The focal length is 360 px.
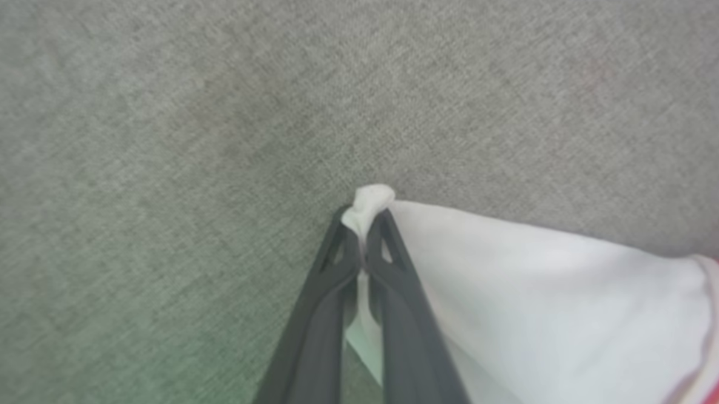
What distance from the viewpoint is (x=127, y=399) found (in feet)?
0.311

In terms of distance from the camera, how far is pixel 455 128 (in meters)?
0.100

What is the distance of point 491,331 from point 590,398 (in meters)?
0.039

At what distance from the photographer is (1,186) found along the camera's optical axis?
0.302 ft

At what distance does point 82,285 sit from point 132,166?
3.2cm

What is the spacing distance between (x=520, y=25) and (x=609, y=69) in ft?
0.102

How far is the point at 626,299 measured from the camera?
105 millimetres

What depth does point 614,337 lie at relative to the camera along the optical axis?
0.341 ft

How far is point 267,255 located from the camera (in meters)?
0.097

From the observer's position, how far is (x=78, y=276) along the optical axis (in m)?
0.093

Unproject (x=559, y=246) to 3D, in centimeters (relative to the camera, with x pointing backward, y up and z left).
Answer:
(-10.3, -1.3, -5.9)

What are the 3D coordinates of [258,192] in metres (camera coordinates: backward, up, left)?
(-0.096, 0.003, 0.026)

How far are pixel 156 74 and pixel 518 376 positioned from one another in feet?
0.425

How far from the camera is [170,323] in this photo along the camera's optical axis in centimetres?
9.5

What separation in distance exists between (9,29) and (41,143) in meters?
0.032

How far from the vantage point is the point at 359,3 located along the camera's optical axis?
0.097m

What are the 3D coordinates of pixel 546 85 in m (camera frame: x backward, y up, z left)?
(-0.102, 0.034, -0.055)

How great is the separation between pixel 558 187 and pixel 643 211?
30 millimetres
